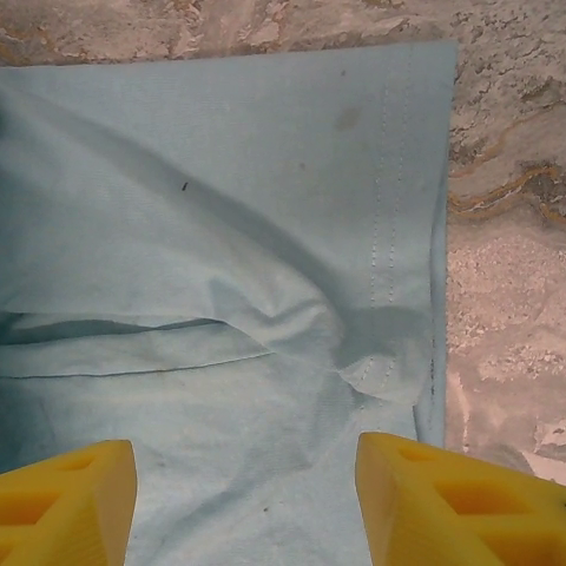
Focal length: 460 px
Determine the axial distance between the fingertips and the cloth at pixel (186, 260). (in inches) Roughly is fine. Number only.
4
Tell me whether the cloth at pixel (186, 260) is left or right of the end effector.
left
